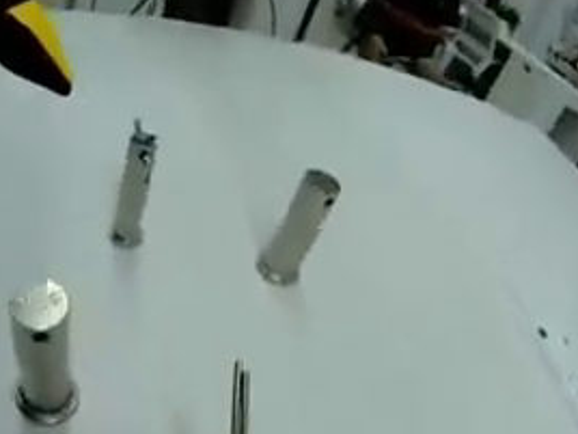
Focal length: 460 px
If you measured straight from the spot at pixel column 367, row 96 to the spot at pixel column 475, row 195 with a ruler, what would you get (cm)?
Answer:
~18.3 cm.
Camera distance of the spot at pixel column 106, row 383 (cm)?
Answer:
~17.0 cm.
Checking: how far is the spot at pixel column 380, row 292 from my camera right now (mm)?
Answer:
~280 mm.
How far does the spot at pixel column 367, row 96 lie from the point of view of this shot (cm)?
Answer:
~54.9 cm.
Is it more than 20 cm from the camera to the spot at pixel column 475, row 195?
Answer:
Yes.
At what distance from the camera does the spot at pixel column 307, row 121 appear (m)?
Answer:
~0.425 m.
